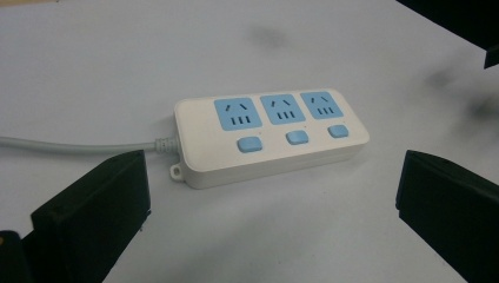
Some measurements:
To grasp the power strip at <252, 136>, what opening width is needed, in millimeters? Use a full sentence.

A grasp on the power strip at <252, 136> requires a jaw opening of about 73 mm.

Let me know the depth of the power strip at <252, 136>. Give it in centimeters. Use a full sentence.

The distance from the camera to the power strip at <252, 136> is 20.4 cm.

